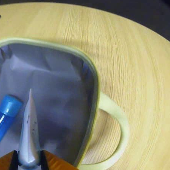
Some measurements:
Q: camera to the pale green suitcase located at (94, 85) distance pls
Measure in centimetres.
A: ~18.8 centimetres.
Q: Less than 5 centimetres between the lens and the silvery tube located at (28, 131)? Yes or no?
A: No.
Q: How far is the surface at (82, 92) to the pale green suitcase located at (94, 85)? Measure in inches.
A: ~1.8 inches.
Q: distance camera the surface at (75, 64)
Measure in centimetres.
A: ~22.0 centimetres.
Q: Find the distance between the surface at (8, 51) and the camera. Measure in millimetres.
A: ~210 millimetres.
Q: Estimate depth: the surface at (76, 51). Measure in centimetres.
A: ~20.4 centimetres.
